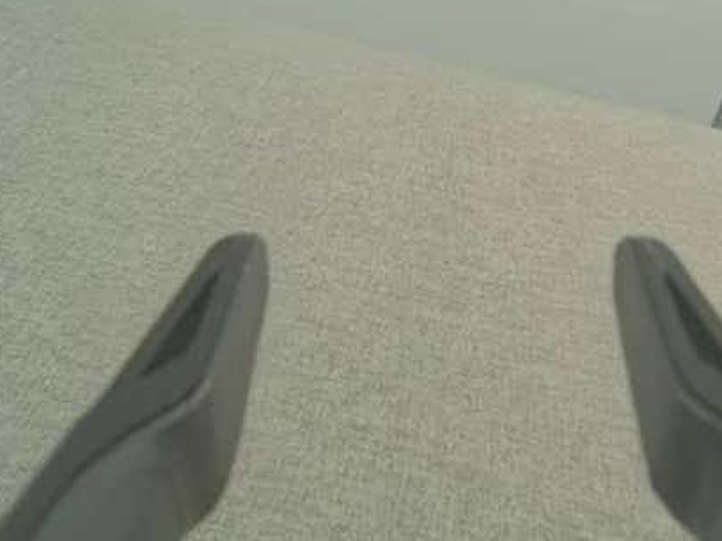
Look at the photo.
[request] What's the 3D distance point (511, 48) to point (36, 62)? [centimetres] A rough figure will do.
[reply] 50 centimetres or so.
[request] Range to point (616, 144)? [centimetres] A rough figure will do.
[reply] Somewhere near 42 centimetres.
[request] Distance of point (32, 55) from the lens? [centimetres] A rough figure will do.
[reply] Around 41 centimetres.
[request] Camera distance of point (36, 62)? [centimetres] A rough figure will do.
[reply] It's 40 centimetres away.
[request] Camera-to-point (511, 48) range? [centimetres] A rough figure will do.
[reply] Around 79 centimetres.
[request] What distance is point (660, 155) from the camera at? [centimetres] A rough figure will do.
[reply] About 43 centimetres.
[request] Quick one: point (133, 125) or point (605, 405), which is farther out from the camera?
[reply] Point (133, 125) sits farther back.
